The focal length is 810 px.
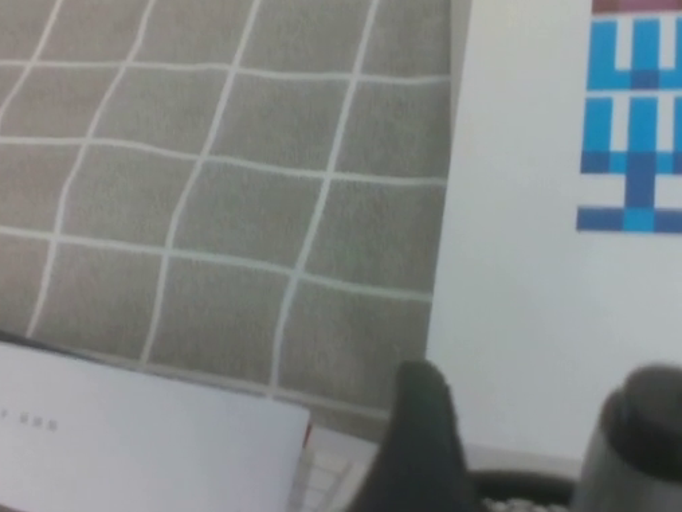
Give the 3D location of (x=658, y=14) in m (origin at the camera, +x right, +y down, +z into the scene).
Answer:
(0.095, -0.073, 0.251)

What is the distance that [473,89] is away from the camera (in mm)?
258

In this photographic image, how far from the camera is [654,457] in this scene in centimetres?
9.4

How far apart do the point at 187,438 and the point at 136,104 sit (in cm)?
14.3

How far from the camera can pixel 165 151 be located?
0.984 feet

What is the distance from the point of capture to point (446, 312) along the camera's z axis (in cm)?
23.0

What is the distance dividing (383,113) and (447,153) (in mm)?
29

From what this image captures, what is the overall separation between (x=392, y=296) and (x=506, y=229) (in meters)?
0.040

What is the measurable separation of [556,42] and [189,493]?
17.4 cm

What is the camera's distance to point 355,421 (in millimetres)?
238

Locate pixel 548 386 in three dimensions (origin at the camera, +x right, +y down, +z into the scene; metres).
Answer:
(0.054, 0.034, 0.215)

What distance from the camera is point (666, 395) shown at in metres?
0.098

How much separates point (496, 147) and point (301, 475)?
0.368 feet

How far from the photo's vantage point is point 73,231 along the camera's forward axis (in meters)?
0.296

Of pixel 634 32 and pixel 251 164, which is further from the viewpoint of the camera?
pixel 251 164

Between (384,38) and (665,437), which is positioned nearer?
(665,437)

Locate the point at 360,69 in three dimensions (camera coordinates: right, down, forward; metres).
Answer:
(0.007, -0.066, 0.290)

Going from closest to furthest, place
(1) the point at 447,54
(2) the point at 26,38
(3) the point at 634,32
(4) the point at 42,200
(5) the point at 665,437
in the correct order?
(5) the point at 665,437 < (3) the point at 634,32 < (1) the point at 447,54 < (4) the point at 42,200 < (2) the point at 26,38

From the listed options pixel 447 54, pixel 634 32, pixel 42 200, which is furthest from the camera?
pixel 42 200

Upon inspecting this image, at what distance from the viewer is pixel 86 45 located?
0.336 m

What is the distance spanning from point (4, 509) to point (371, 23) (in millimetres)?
203

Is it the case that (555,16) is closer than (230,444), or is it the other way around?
(230,444)

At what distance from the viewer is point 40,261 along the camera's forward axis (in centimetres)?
29.5
